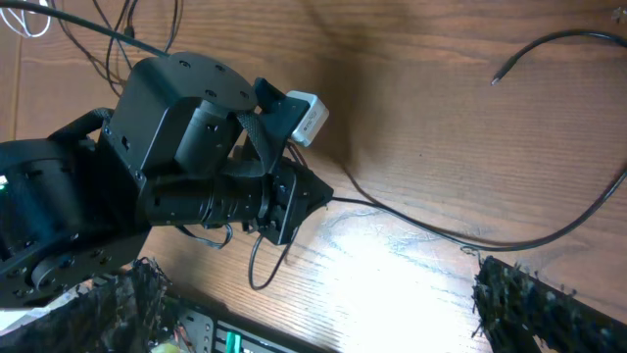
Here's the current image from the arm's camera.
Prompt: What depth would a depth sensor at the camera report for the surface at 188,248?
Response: ~20.6 inches.

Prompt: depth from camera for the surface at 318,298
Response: ~16.9 inches.

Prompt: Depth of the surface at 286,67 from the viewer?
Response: ~17.5 inches.

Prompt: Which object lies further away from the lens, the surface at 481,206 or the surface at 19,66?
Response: The surface at 19,66.

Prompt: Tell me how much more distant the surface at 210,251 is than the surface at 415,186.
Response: ~5.1 inches.

